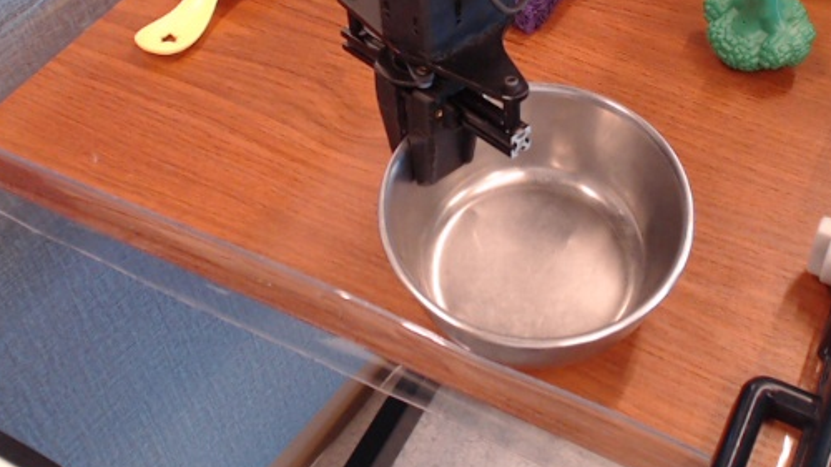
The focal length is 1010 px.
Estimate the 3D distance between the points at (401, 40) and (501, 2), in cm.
4.0
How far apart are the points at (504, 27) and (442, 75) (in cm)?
3.6
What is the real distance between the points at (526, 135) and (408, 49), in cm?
5.4
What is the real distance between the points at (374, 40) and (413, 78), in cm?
3.2
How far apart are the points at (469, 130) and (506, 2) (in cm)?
5.0
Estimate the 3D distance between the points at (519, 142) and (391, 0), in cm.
6.9
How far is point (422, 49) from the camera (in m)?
0.364
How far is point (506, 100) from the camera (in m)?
0.350
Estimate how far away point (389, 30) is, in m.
0.375
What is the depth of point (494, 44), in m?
0.376
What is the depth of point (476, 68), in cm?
36.3
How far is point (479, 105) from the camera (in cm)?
37.6
